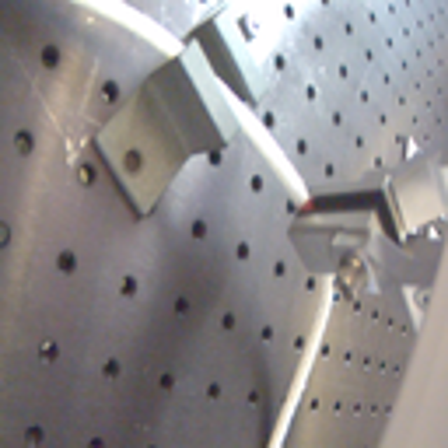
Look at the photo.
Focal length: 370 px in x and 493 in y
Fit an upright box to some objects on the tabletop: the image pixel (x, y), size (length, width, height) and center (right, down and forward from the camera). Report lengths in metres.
- metal bracket: [180, 110]; [0.036, 0.029, 0.028]; [-0.021, -0.024, 0.127] m

